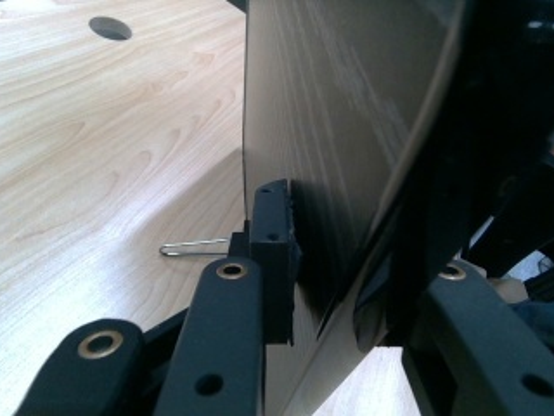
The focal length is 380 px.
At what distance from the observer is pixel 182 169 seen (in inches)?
14.58

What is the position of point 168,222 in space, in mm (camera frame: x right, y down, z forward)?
(-94, 13, 327)

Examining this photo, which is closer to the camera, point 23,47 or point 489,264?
point 23,47

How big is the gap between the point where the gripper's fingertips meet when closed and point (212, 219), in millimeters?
247

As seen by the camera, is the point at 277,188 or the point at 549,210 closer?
the point at 277,188

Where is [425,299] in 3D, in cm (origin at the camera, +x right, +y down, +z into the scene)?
(2.8, 1.7, 7.1)

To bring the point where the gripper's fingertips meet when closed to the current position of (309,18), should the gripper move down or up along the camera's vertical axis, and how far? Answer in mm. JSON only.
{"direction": "up", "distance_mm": 50}

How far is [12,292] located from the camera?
0.247 meters

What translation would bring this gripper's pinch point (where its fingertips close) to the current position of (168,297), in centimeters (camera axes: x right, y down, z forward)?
(-9.3, 6.6, 17.6)

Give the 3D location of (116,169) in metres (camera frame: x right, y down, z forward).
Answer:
(-0.144, -0.035, 0.339)

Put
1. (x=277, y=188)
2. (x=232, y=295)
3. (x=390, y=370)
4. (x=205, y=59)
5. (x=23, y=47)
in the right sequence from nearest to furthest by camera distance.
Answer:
1. (x=232, y=295)
2. (x=277, y=188)
3. (x=390, y=370)
4. (x=23, y=47)
5. (x=205, y=59)

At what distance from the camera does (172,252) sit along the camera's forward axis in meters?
0.310

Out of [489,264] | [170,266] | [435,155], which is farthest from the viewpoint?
[489,264]

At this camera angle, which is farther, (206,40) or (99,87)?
(206,40)

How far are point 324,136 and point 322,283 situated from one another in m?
0.031

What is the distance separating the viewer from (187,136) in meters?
0.401

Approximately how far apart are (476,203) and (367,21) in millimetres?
32

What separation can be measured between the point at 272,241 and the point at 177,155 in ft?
1.039

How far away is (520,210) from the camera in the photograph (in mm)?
532

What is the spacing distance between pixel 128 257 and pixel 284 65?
0.677 ft

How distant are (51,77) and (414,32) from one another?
1.389 ft

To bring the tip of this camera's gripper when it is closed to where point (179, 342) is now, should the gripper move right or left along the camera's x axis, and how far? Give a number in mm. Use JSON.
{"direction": "left", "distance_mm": 26}

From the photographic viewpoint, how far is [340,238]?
0.071 m

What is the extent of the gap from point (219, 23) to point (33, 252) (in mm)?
446

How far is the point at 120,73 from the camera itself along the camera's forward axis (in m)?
0.418

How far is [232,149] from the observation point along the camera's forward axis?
0.416 metres

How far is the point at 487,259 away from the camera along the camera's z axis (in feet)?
1.956
